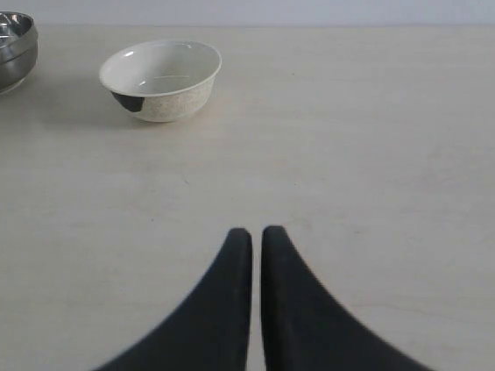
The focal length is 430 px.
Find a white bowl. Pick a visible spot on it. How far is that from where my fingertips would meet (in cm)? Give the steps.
Where the fingertips would meet: at (256, 258), depth ≈ 12.0 cm
White bowl: at (160, 81), depth ≈ 50.2 cm
Ahead = object depth − fingertip depth = 50.2 − 12.0 = 38.2 cm
Right of the fingertips ≈ -11.3 cm
Down from the fingertips ≈ -10.4 cm
Total distance = √(ahead² + right² + down²) = √(38.2² + (-11.3)² + (-10.4)²) = 41.2 cm
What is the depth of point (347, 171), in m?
0.390
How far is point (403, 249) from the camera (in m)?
0.319
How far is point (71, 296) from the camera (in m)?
0.301
